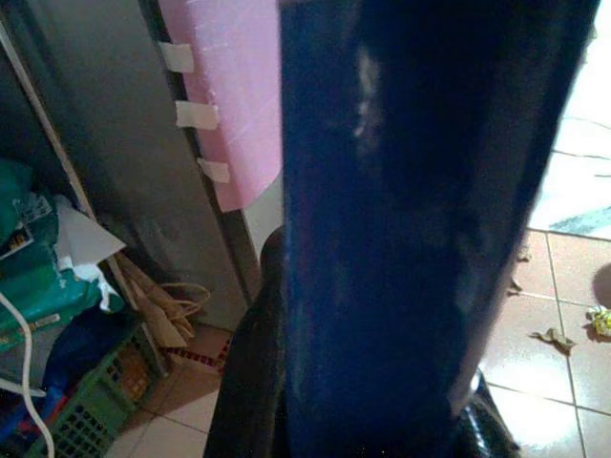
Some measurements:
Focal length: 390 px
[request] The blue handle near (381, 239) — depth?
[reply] roughly 4.9 centimeters
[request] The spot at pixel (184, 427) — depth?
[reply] roughly 83.8 centimeters
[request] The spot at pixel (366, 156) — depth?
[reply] roughly 4.6 centimeters
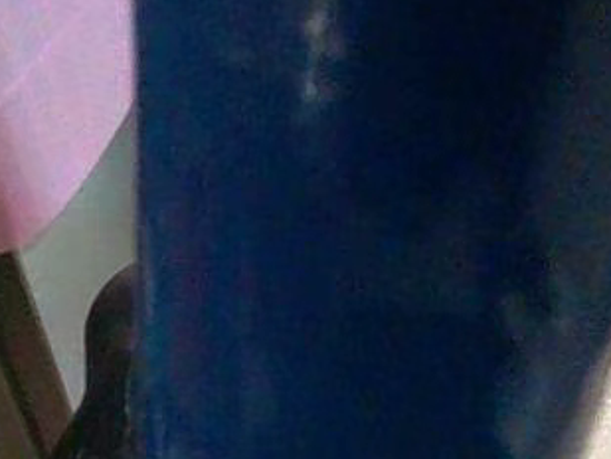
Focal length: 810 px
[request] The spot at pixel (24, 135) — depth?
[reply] roughly 59.8 centimeters
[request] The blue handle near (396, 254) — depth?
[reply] roughly 5.1 centimeters
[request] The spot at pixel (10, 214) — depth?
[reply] roughly 59.7 centimeters
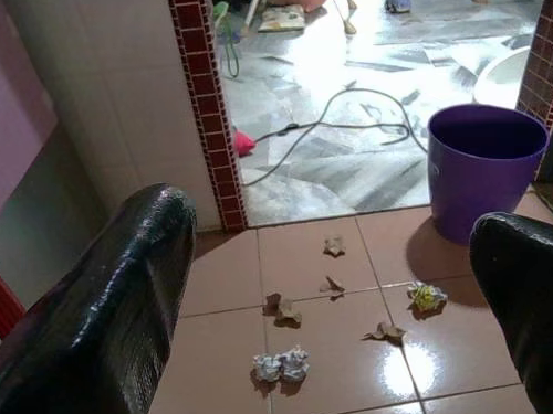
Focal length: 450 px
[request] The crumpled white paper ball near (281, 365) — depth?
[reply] roughly 90.3 centimeters
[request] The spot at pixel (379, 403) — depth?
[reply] roughly 84.4 centimeters
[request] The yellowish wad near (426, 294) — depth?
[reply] roughly 98.4 centimeters
